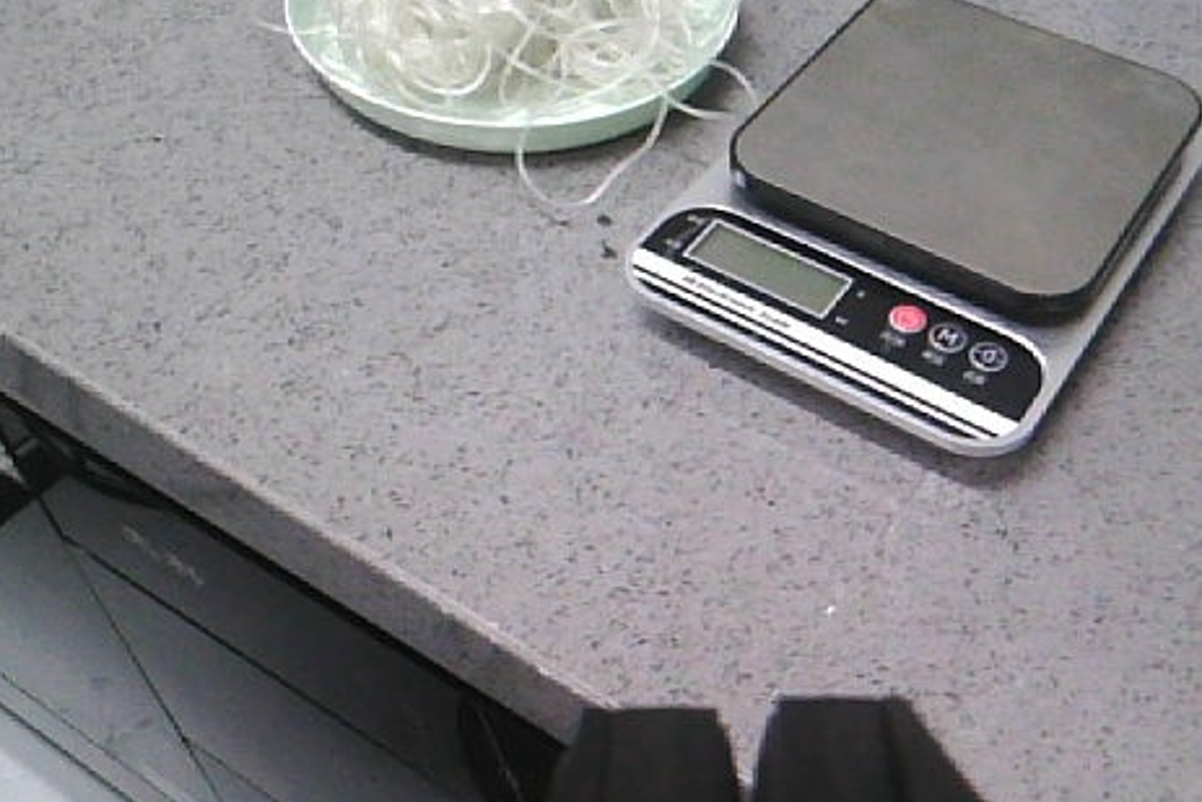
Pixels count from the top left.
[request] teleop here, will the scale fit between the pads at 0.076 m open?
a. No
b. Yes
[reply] a
